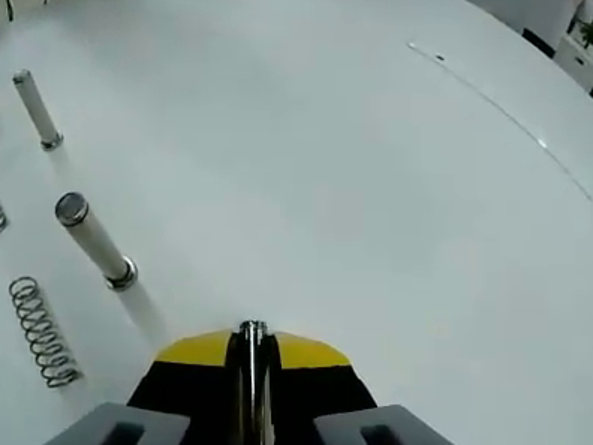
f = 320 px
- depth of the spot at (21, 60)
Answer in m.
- 0.204 meters
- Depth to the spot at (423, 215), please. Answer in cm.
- 18.3 centimeters
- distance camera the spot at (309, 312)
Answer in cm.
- 14.0 centimeters
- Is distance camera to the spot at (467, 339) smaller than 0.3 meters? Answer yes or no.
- Yes
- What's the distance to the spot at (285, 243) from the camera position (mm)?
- 156 millimeters
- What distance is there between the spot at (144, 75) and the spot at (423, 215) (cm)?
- 22.5 centimeters
